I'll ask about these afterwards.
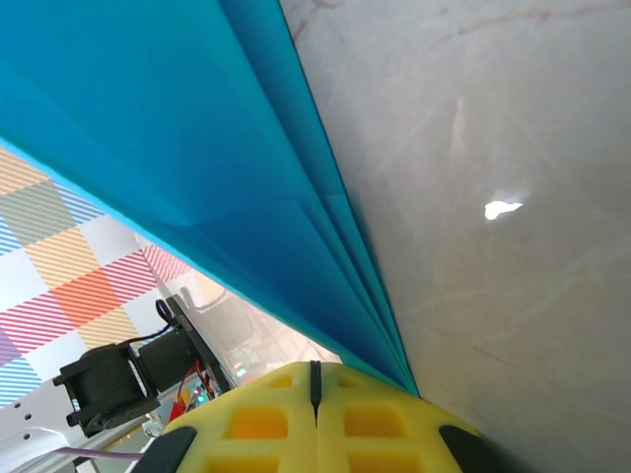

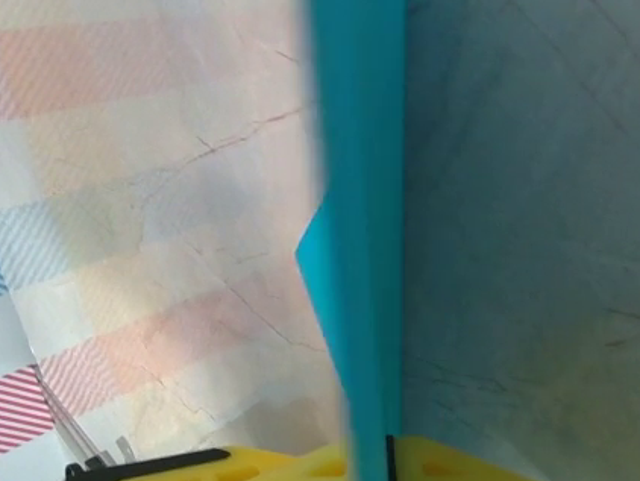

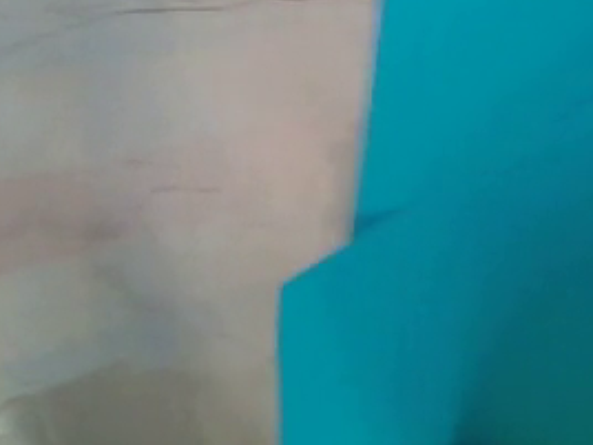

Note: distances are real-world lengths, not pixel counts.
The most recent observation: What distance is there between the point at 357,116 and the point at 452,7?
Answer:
2.4cm
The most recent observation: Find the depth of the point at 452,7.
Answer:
8.2cm
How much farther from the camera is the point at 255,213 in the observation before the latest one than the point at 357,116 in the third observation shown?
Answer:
3.8cm
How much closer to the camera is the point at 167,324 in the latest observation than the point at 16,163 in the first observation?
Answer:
44.5cm
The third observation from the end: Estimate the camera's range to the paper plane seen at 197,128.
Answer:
6.7cm
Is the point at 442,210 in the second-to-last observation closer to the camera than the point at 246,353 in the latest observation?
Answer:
yes
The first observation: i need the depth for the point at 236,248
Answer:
7.5cm
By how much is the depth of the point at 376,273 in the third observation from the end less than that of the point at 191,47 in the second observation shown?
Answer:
7.4cm
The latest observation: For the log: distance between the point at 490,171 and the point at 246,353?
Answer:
6.6cm
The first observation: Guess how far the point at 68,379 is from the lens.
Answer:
41.7cm
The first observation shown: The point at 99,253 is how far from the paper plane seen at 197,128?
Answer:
73.1cm
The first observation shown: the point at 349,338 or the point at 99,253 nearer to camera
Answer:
the point at 349,338
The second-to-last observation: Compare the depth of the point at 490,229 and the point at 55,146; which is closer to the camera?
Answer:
the point at 490,229
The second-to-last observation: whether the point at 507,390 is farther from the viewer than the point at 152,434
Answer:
no
